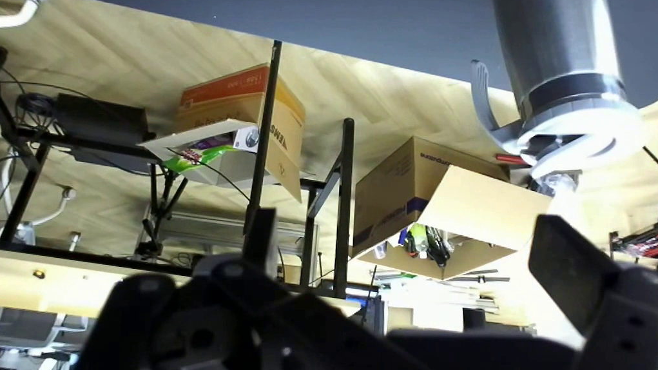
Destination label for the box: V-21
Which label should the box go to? Label V-21
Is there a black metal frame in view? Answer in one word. Yes
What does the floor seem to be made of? It seems to be made of wood or a wood-look material.
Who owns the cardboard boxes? The photo doesn't show who owns them, so I can't tell.
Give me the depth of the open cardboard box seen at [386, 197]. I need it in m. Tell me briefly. Roughly 2.17 m from the viewpoint.
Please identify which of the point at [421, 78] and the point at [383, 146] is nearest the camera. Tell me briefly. The point at [421, 78], by the look of it.
